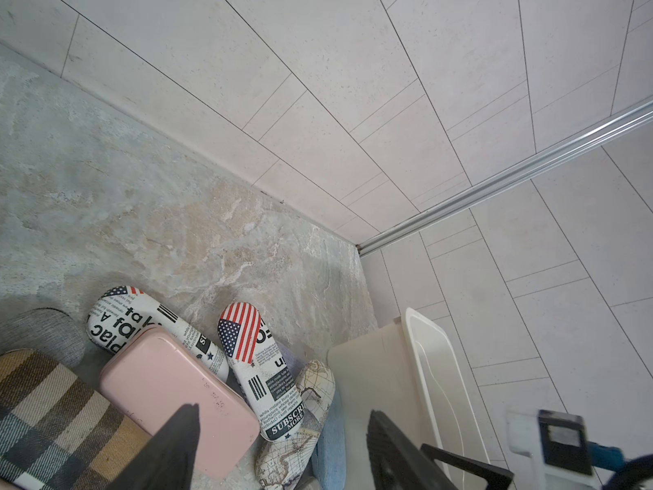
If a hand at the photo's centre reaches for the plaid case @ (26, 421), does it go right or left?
left
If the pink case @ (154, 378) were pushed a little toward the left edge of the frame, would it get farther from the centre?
yes
